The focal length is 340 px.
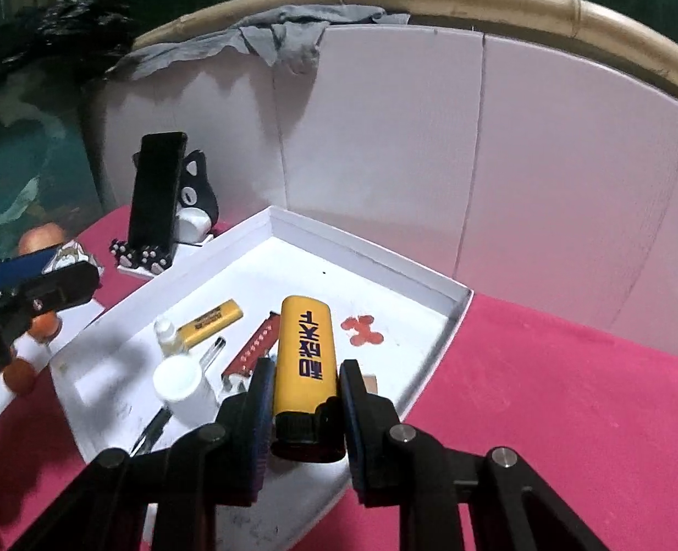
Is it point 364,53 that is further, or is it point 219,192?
point 219,192

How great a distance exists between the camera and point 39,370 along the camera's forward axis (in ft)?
0.804

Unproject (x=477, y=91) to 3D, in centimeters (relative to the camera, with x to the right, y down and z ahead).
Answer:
(11.4, -14.6, 22.7)

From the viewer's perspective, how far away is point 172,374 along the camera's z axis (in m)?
0.194

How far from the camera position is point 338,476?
0.201 m

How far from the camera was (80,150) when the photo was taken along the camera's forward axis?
40.7cm

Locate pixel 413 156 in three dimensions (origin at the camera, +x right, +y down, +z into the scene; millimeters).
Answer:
(68, -105, 286)

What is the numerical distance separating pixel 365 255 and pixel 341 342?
9.7cm

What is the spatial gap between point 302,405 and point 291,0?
346mm

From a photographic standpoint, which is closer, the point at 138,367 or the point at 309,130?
the point at 138,367

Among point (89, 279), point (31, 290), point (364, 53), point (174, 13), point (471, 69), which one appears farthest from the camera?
point (174, 13)

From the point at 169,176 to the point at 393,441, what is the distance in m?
0.364

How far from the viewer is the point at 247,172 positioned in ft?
1.227

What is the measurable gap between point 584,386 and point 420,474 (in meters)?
0.276

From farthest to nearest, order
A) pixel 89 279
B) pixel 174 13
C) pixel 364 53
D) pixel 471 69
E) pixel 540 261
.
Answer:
pixel 174 13
pixel 540 261
pixel 364 53
pixel 471 69
pixel 89 279

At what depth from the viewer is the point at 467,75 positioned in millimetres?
223

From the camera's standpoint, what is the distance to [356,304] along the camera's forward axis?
1.064 feet

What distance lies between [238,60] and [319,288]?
0.255 m

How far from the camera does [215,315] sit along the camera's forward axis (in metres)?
0.294

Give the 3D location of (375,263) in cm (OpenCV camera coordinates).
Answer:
(3.6, -1.2, 33.8)

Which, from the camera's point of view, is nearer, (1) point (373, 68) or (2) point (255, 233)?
(1) point (373, 68)

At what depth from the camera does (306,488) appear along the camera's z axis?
0.194 m

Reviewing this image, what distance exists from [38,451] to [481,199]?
0.462m
